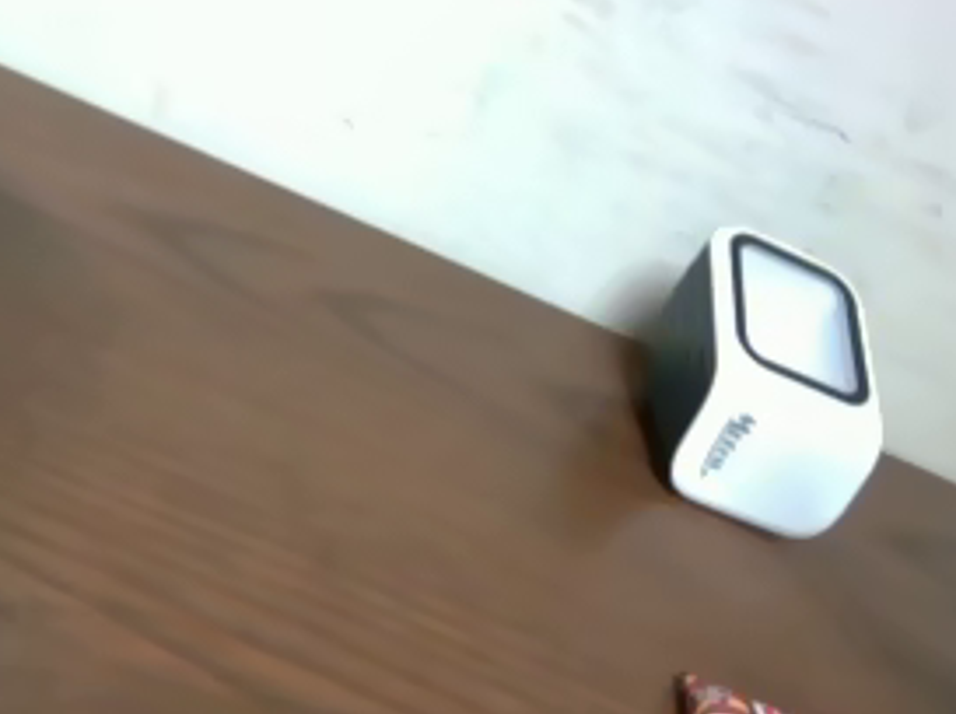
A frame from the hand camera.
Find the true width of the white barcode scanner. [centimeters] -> 12.0
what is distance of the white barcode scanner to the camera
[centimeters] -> 47.2
